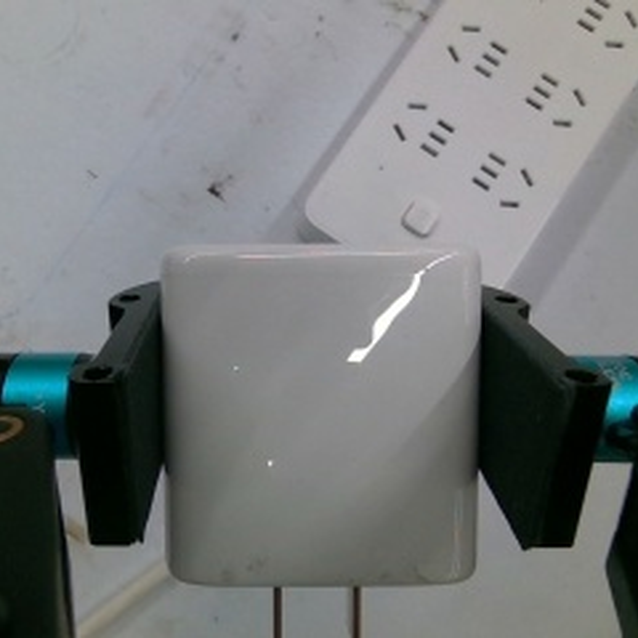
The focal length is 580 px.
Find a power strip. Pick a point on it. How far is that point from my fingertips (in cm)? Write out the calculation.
Where the fingertips would meet: pixel (310, 357), depth ≈ 11.4 cm
Power strip: pixel (509, 126), depth ≈ 23.9 cm
Forward = object depth - fingertip depth = 23.9 - 11.4 = 12.5 cm
Right of the fingertips ≈ 9.4 cm
Down from the fingertips ≈ -8.8 cm
Straight-line distance = √(forward² + right² + down²) = √(12.5² + 9.4² + (-8.8)²) = 17.9 cm
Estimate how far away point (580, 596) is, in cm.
24.7
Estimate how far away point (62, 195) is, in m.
0.268
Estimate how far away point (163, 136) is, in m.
0.270
